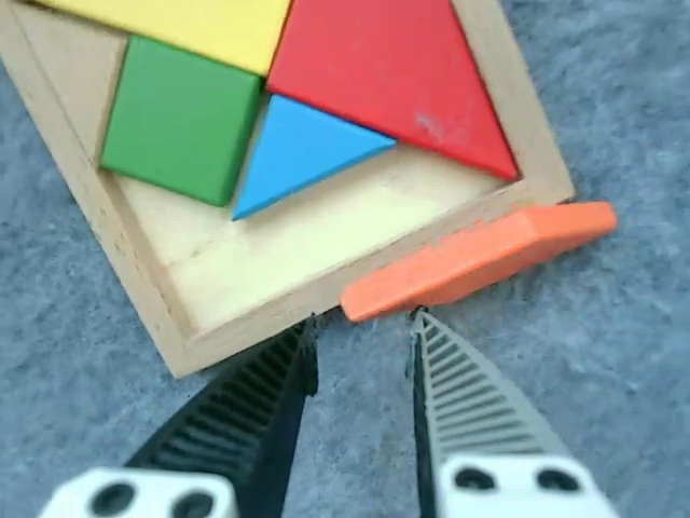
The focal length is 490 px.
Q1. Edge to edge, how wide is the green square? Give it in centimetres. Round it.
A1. About 4 centimeters

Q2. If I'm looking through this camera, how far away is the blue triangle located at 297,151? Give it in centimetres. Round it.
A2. About 13 centimeters

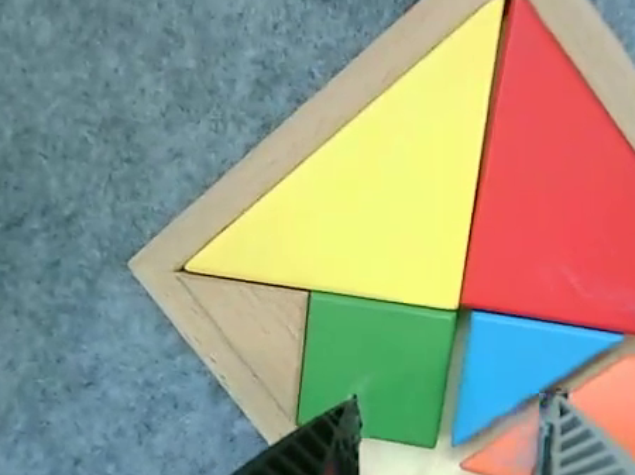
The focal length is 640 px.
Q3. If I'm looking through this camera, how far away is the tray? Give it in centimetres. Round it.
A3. About 16 centimeters

